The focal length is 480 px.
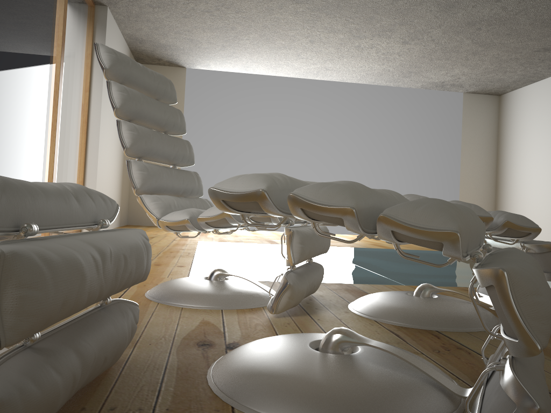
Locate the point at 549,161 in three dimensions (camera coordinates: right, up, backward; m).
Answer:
(3.89, 0.44, -6.78)

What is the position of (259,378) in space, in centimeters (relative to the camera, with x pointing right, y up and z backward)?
(-3, -36, -91)

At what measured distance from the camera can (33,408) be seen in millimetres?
640

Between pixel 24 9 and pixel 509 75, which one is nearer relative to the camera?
pixel 24 9

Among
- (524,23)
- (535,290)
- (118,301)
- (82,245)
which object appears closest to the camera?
(535,290)

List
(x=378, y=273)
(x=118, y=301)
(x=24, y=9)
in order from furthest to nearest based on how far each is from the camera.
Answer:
(x=24, y=9)
(x=378, y=273)
(x=118, y=301)

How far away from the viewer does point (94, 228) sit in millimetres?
1018

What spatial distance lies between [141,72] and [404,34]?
4.28 metres

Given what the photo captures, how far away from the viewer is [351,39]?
5767 mm

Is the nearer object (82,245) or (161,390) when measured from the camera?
(82,245)

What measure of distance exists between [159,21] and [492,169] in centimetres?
578

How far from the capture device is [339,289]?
2.23 meters

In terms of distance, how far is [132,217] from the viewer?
7164 millimetres

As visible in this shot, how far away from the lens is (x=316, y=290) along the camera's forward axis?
194cm

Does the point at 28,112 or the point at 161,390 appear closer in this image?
the point at 161,390

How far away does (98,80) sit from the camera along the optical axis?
5.11m

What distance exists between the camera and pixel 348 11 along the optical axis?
16.3 feet

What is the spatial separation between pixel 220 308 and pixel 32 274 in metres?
1.12

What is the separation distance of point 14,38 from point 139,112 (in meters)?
1.88

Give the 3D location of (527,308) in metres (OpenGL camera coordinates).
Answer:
(0.34, -0.16, -0.65)

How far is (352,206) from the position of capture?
2.50 feet

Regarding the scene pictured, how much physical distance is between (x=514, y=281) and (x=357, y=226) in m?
0.24

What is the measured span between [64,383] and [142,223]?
6.68m
